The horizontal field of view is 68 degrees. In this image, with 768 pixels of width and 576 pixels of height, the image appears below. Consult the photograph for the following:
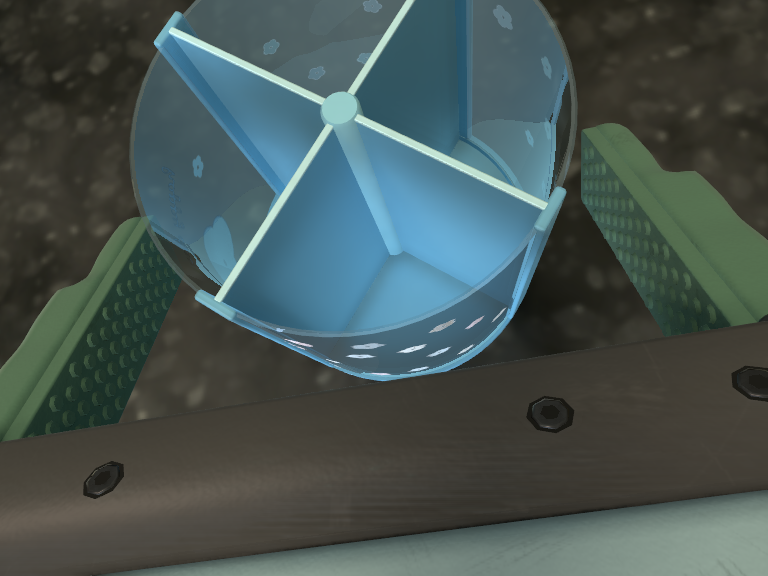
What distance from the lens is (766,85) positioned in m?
0.215

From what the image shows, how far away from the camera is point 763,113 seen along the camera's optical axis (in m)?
0.213

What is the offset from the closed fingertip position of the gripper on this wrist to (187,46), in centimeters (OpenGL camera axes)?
(-4.5, 3.8, 1.0)

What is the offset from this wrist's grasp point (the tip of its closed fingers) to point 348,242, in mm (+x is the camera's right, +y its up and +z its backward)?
(-6, -8, -20)

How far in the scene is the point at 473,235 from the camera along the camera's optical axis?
6.07 inches

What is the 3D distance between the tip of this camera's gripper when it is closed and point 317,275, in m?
0.026

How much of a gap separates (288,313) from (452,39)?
0.302 feet

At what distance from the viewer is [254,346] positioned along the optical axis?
0.220 metres

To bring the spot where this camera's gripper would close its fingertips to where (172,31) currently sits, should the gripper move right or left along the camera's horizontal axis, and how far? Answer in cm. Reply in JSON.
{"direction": "left", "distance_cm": 4.7}

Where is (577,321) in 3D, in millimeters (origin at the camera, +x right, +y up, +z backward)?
(70, -12, -204)

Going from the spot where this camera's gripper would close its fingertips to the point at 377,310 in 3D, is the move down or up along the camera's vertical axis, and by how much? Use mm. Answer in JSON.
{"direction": "down", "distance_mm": 30}

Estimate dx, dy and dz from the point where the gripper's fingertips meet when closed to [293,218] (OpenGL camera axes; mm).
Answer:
(-17, -6, 20)

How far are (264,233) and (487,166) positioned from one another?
123 mm

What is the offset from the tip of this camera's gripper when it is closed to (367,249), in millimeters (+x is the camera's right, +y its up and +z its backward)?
(-1, -9, -39)

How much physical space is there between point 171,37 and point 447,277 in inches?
4.71

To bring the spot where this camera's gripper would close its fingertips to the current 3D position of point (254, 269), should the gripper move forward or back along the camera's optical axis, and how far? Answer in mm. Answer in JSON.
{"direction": "back", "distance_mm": 25}

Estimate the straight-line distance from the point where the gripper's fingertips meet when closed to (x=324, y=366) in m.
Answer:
0.083

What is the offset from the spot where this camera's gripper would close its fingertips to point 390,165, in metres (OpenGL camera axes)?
(0.006, 0.008, 0.011)

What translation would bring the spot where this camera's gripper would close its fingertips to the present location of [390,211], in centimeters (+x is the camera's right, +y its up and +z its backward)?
(0.6, 0.2, -2.6)

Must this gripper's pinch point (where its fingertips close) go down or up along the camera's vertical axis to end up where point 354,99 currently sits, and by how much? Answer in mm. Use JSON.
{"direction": "up", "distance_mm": 20}
